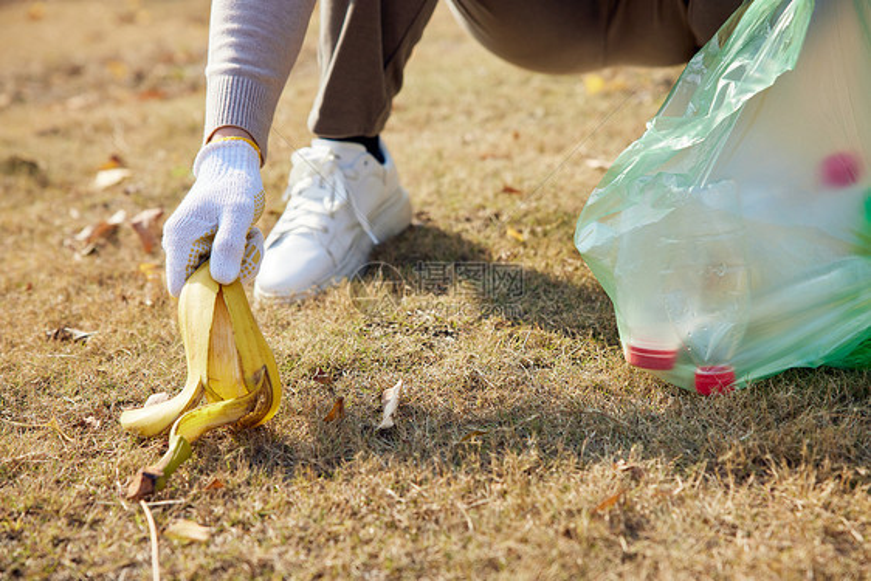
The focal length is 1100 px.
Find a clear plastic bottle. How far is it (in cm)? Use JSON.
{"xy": [645, 295], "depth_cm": 93.1}
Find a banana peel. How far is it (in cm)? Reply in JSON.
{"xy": [208, 377], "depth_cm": 90.3}
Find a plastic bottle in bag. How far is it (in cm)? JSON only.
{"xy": [709, 284], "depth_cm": 91.8}
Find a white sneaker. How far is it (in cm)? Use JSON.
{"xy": [330, 219], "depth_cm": 122.6}
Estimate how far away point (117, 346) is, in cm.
109.5
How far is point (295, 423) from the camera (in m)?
0.947
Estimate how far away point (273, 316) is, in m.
1.134
